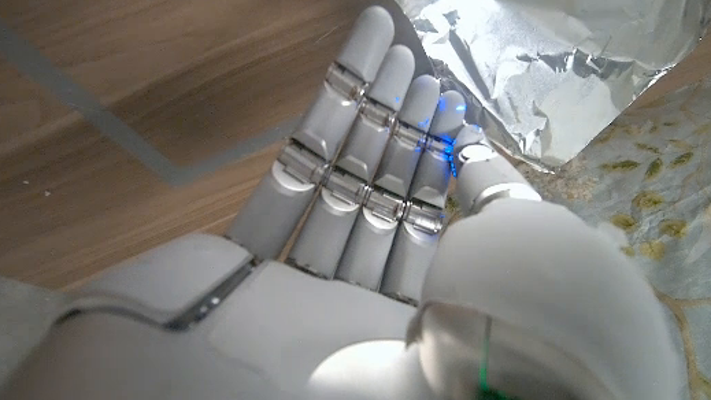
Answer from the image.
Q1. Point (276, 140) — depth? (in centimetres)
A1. 32.9 centimetres

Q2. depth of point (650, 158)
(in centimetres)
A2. 43.2 centimetres

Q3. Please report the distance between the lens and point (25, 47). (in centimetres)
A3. 20.9 centimetres

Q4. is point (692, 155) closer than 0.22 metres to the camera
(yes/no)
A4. No

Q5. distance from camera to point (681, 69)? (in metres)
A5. 0.462 metres

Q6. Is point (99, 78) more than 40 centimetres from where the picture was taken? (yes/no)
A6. No

